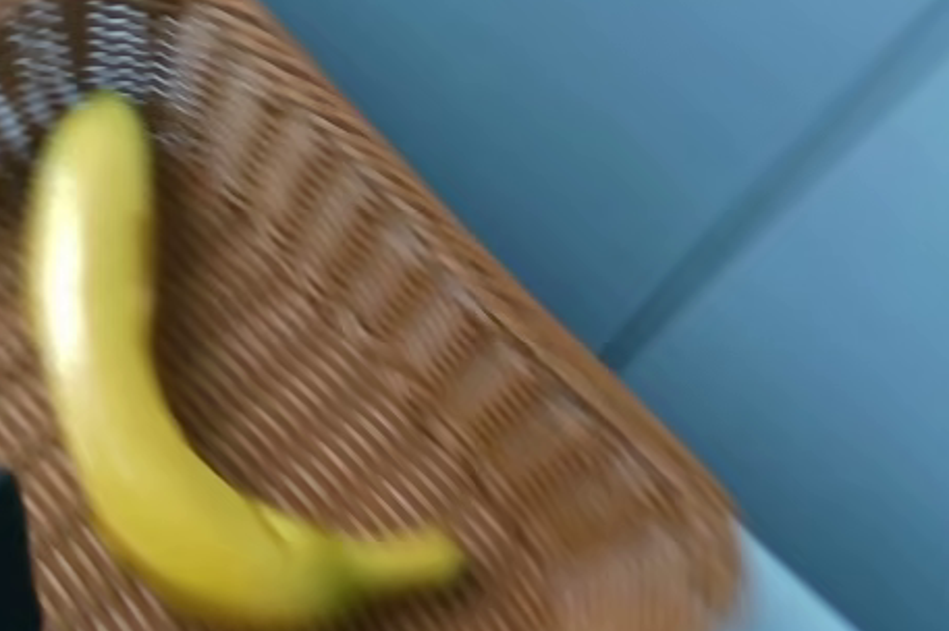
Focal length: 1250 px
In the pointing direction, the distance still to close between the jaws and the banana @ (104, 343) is 21.9 centimeters.
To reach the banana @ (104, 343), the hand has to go left.
